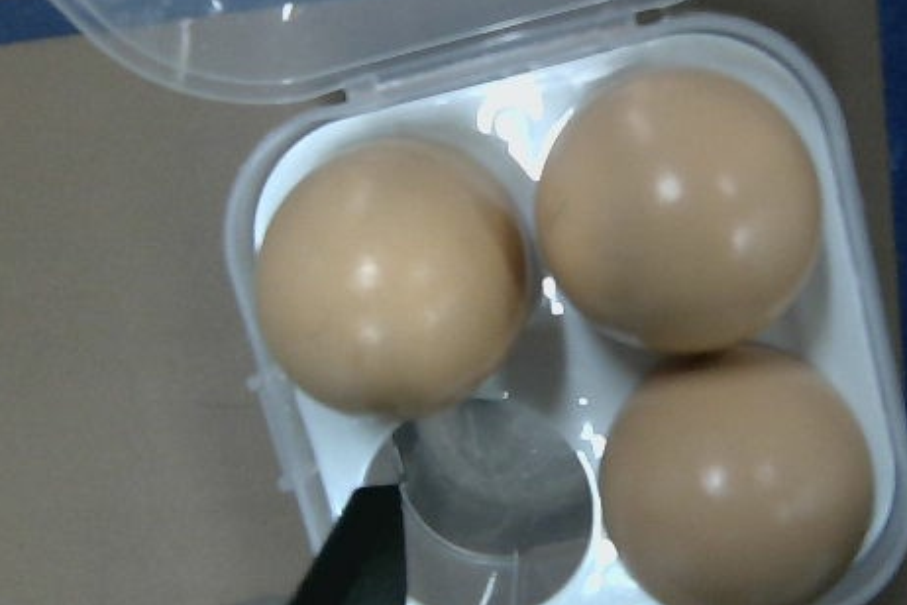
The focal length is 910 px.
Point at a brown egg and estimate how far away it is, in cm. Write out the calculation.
Location: (735, 484)
Edge pixels: (606, 520), (868, 458)
Apparent span = √((868 − 606)² + (520 − 458)²) = 269 px
Actual span ≈ 3.9 cm
Distance from the camera = focal length × actual span / apparent span = 910 × 3.9 / 269 = 13.2 cm
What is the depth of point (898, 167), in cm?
17.1
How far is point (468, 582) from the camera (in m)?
0.167
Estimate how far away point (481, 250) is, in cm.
12.9
